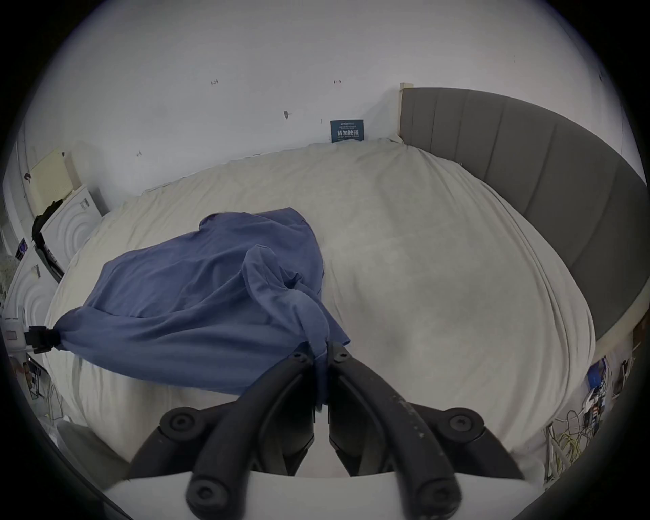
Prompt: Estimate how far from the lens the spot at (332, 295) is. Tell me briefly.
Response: It's 0.245 m away.

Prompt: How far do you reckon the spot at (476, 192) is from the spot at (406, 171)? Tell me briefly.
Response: About 0.203 m, straight-line.

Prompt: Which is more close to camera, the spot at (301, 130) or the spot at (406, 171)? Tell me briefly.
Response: Pretty sure it's the spot at (406, 171).

